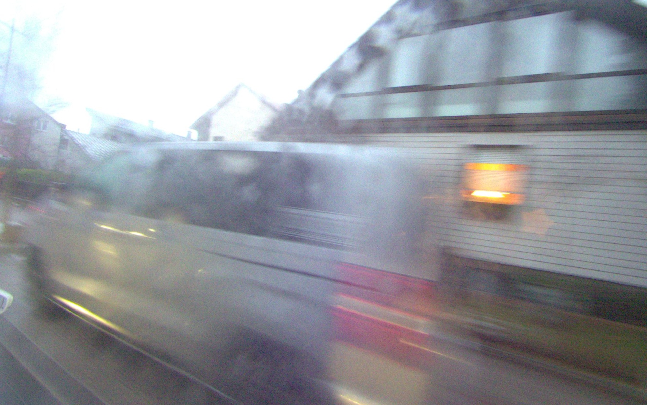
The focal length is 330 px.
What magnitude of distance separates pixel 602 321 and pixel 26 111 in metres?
11.5

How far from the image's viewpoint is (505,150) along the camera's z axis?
23.3 ft

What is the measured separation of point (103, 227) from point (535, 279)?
5986 millimetres

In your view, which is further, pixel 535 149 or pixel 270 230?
pixel 535 149

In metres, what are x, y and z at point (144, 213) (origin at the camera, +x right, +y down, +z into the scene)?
(-1.45, 0.01, 2.67)

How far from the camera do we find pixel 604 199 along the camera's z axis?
6.09 m

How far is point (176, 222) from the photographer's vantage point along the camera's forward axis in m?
2.34

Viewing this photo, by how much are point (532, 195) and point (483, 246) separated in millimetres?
1359

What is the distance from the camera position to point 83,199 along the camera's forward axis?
10.6ft

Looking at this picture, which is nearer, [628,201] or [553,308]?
[553,308]

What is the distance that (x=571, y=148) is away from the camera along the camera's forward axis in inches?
252

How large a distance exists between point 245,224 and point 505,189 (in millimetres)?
6724

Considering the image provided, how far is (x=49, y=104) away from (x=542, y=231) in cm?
1023

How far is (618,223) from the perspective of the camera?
5958 mm

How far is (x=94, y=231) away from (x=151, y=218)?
0.84 m

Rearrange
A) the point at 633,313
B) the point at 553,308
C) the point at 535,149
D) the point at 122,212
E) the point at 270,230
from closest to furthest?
1. the point at 270,230
2. the point at 122,212
3. the point at 553,308
4. the point at 633,313
5. the point at 535,149

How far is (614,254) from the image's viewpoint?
5947 mm

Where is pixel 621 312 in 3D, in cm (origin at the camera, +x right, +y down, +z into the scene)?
(516, 168, 577)

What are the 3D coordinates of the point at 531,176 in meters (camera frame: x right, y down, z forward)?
(4.16, -0.68, 6.69)

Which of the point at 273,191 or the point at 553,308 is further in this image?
the point at 553,308

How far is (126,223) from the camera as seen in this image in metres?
2.66

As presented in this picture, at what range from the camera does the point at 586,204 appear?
245 inches

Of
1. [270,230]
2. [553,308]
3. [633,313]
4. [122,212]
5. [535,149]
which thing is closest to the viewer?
[270,230]
